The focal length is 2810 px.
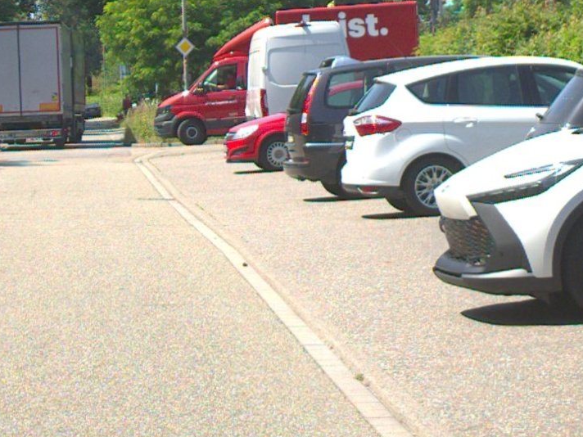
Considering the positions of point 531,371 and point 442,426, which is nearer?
point 442,426

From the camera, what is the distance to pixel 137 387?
14.4 m

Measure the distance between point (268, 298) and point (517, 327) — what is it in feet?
11.0

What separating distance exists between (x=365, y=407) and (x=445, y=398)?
0.39 m

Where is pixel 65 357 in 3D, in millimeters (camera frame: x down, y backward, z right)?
(782, -15928, -1287)

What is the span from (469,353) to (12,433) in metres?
3.96

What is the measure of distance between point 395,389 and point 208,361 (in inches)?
66.8

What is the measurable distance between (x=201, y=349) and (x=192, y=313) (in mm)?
2382

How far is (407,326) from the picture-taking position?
17448 mm

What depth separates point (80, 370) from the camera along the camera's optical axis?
1520 centimetres

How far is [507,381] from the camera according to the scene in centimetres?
1421

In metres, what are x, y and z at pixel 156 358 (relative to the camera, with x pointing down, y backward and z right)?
(0.78, -15.86, -0.76)

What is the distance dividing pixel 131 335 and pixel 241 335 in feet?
2.23

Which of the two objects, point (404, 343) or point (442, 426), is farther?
point (404, 343)

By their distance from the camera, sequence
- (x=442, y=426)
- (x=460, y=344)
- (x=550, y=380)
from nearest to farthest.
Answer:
(x=442, y=426), (x=550, y=380), (x=460, y=344)

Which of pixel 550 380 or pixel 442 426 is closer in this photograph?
pixel 442 426

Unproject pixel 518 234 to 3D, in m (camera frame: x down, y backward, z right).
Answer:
(0.09, -16.94, 1.36)

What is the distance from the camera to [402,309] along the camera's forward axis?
732 inches

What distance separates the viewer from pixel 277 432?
41.1 ft

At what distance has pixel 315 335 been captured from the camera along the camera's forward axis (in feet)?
56.9

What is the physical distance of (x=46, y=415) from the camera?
13144 millimetres

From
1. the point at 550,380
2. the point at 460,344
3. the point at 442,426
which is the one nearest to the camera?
the point at 442,426

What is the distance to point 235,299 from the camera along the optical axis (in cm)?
1992
